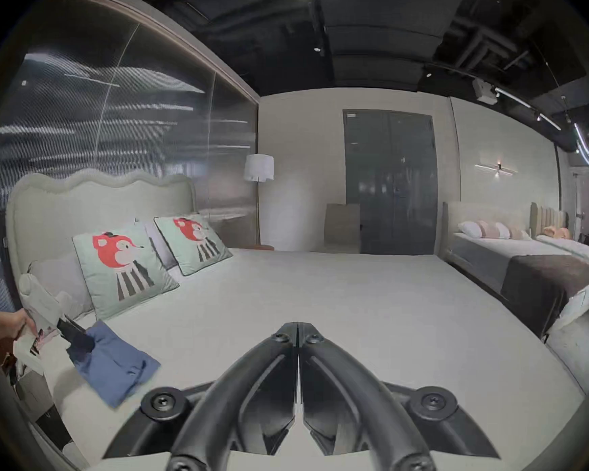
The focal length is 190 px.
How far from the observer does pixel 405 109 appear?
2.229 meters

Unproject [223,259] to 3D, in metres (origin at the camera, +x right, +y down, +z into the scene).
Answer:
(-0.463, 0.151, 1.188)

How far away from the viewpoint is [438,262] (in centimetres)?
97.8

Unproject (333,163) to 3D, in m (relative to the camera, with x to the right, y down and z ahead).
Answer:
(0.572, -1.063, 2.682)

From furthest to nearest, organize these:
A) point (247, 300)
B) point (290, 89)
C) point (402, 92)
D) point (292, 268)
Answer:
point (290, 89) > point (402, 92) > point (292, 268) > point (247, 300)

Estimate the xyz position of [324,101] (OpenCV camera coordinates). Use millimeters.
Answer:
(449, -2105, 2537)

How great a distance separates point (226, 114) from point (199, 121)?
0.578 m

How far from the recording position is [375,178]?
257.2cm

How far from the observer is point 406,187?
2.475 meters

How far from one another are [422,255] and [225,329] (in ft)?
4.202

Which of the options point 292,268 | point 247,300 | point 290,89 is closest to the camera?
point 247,300

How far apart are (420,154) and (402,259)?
218.7 centimetres

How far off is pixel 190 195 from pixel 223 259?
766 mm

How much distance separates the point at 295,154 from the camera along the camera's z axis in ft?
9.172

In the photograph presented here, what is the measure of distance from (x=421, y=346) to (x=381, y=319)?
0.525 feet

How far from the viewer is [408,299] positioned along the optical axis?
61.3cm

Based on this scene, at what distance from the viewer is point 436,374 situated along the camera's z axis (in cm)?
26.7

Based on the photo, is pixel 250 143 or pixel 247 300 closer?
pixel 247 300

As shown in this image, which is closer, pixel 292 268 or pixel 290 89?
pixel 292 268

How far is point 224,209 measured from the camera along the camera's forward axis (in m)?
2.190

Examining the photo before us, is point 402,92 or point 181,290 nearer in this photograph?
point 181,290

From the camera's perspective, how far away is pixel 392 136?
2384 millimetres

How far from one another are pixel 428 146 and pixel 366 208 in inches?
56.09
